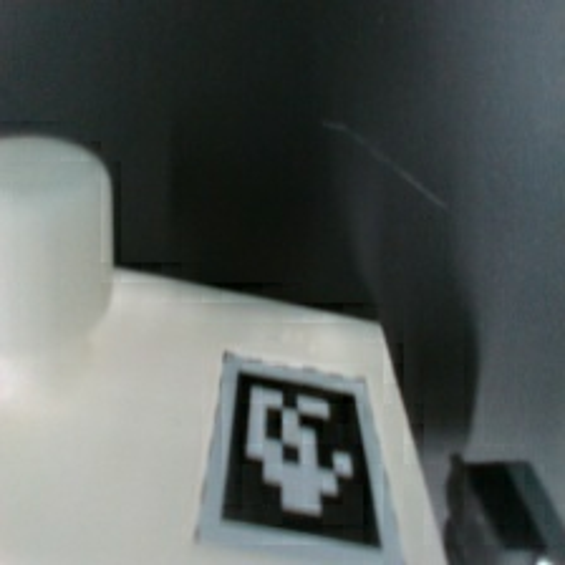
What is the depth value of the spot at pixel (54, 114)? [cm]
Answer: 7.7 centimetres
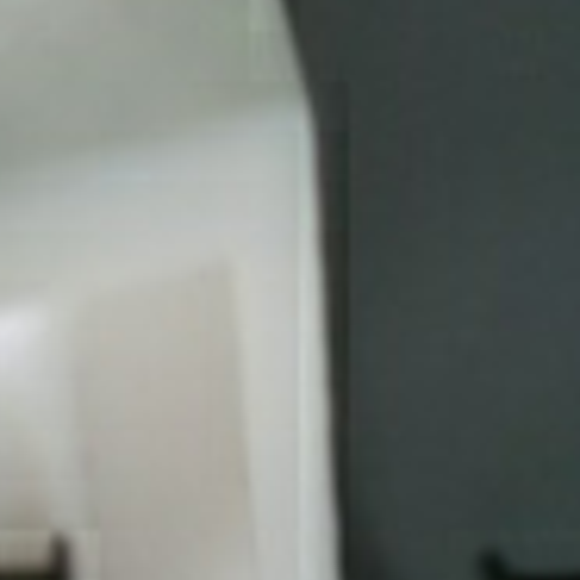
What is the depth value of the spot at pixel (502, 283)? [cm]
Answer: 19.7 centimetres
